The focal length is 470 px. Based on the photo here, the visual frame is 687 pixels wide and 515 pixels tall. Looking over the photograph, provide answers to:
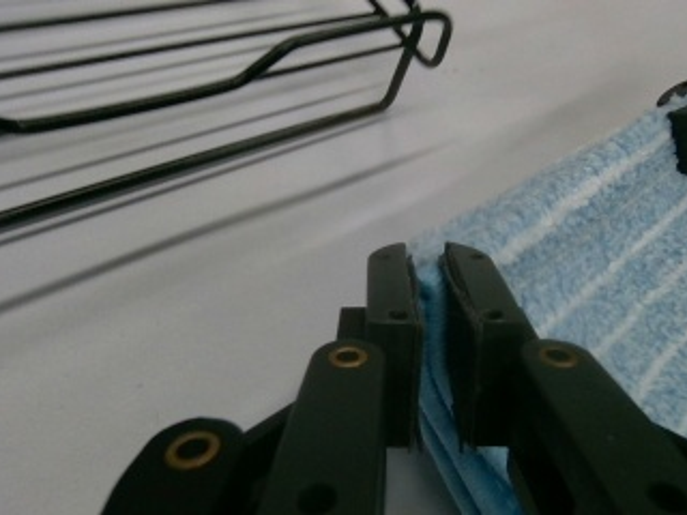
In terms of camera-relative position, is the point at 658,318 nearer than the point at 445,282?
No

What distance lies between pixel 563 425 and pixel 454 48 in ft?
0.71

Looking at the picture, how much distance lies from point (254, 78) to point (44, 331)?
0.11m

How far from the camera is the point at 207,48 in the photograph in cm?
19.4

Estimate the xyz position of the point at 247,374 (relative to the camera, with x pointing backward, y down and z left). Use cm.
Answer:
(-13.1, 3.2, 2.6)

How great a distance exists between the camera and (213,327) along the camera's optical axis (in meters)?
0.14

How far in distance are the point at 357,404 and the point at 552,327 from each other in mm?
80

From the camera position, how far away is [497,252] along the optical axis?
11.3 cm

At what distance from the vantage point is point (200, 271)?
14.4 cm

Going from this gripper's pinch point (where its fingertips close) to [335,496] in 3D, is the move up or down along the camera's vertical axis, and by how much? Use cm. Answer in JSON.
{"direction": "down", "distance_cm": 1.7}

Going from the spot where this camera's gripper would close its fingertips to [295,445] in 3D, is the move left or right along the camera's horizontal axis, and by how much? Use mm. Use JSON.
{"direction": "left", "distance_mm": 24}

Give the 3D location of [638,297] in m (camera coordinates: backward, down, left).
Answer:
(-0.134, 0.012, -0.090)

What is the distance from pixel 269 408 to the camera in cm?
12.7

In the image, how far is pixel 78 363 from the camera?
0.12 meters

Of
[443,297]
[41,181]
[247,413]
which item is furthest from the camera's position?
[41,181]

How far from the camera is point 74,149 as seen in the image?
15.8 cm

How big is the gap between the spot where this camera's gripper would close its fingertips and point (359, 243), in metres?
0.05

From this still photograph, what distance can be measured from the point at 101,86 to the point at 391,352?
15.6 cm

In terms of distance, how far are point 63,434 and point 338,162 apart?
0.388ft

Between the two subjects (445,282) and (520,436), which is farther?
(445,282)

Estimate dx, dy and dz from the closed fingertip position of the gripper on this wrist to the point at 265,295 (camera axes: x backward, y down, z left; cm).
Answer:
(-3.1, 0.4, 4.2)

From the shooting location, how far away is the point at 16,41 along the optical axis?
17.7 centimetres

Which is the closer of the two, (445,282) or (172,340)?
(445,282)

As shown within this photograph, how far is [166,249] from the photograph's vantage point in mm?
145

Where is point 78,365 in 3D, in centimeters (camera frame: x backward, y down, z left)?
(-12.5, 2.8, 6.8)

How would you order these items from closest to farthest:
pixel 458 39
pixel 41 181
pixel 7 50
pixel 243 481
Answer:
pixel 243 481, pixel 41 181, pixel 7 50, pixel 458 39

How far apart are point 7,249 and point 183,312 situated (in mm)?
51
